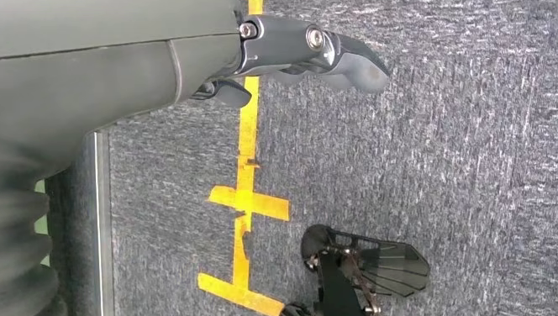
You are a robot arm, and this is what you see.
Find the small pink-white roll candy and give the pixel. There isn't a small pink-white roll candy in this view.
Say the depth of the grey carpet at column 480, row 135. ~22.8 in
